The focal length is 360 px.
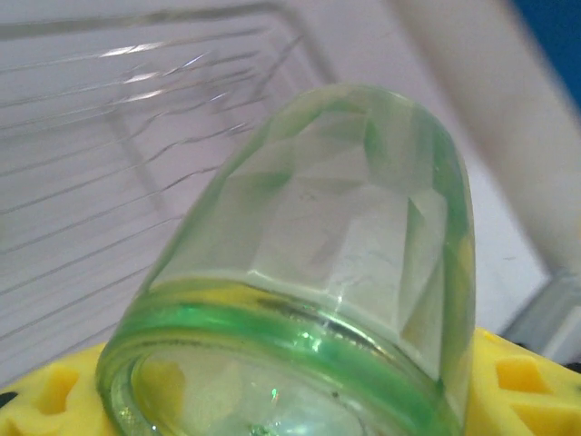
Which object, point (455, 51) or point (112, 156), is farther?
point (455, 51)

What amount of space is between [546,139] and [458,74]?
184 millimetres

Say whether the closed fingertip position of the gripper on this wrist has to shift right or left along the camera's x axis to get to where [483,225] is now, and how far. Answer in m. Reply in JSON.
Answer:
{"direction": "right", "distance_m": 0.301}

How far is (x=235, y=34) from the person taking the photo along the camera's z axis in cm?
45.6

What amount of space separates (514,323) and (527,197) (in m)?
0.241

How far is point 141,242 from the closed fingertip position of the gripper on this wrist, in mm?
280

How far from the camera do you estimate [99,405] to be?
0.069 metres

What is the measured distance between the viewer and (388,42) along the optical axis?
596 mm

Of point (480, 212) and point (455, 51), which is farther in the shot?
point (455, 51)

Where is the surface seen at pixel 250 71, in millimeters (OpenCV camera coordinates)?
(-51, -184, 448)

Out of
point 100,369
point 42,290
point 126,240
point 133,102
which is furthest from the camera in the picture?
point 133,102

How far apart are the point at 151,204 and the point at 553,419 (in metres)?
0.346

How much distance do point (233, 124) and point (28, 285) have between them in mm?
254

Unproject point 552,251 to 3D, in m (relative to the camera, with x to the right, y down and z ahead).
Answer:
(0.471, 0.061, 0.636)

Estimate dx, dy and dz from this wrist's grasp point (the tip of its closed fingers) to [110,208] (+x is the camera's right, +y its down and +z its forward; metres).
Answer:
(-0.170, -0.043, 0.238)

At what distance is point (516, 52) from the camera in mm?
564

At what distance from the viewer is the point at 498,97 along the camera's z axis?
1.989 ft

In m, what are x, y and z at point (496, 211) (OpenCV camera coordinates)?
(0.337, -0.010, 0.583)

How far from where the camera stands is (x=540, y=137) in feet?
1.910

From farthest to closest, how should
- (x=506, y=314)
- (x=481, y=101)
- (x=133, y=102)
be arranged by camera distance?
(x=481, y=101) → (x=506, y=314) → (x=133, y=102)

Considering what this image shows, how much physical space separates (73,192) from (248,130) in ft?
0.641

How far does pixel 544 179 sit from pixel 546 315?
0.226m

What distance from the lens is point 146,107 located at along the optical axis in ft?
1.232

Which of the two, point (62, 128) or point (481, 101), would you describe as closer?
point (62, 128)

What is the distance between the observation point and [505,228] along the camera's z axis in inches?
22.76

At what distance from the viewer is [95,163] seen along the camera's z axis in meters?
0.338

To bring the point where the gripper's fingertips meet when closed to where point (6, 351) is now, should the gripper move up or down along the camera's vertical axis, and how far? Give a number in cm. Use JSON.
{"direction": "down", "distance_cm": 6.7}
